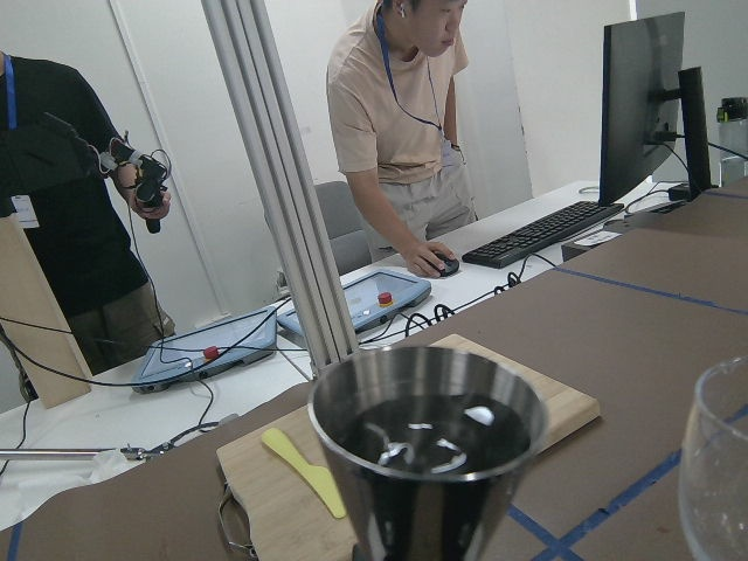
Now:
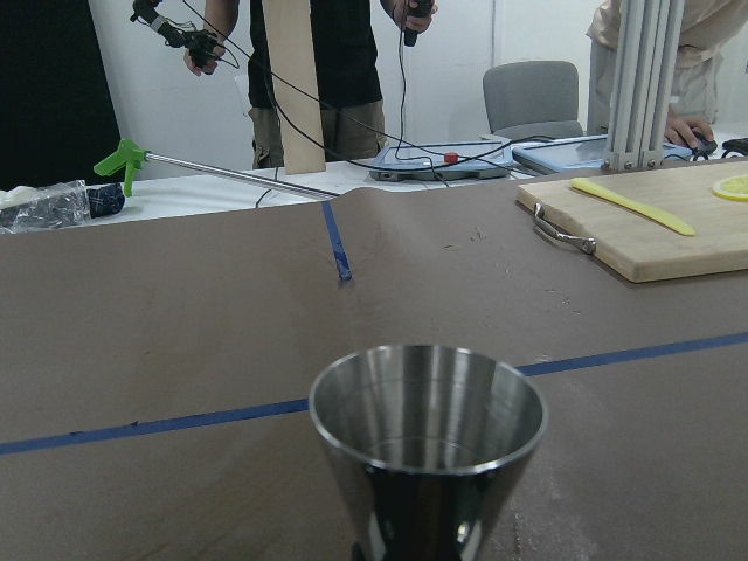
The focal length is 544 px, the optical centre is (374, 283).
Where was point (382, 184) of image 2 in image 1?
[145, 399]
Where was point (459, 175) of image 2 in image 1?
[224, 367]
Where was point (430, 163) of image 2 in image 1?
[191, 363]
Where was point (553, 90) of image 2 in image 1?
[333, 209]
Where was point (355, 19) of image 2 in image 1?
[98, 216]
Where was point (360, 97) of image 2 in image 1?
[121, 288]
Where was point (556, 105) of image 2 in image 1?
[341, 221]
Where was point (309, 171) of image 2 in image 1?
[71, 397]
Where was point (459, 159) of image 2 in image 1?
[220, 351]
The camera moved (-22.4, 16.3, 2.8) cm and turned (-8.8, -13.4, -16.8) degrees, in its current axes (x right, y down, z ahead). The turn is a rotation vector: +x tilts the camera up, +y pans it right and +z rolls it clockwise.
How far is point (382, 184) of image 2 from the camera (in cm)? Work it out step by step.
Same point in image 1: (145, 399)
Lens distortion: small
Corrected for the turn = (145, 399) rotated by (8.8, 13.4, 16.8) degrees = (274, 262)
Shift in x = 274 - 382 = -108 px
Pixels from centre = 274 - 374 = -100 px
Depth = (focal length × move right - pixels from centre × move ahead) / shift = (544 × (-22.4) - (-100) × 2.8) / (-108) = (-12185.6 - (-280)) / (-108) = -11905.6 / (-108) = 110.2 cm
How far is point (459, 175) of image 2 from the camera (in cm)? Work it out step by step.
Same point in image 1: (224, 367)
Lens distortion: small
Corrected for the turn = (224, 367) rotated by (8.8, 13.4, 16.8) degrees = (349, 255)
Shift in x = 349 - 459 = -110 px
Pixels from centre = 349 - 374 = -25 px
Depth = (focal length × move right - pixels from centre × move ahead) / shift = (544 × (-22.4) - (-25) × 2.8) / (-110) = (-12185.6 - (-70)) / (-110) = -12115.6 / (-110) = 110.1 cm
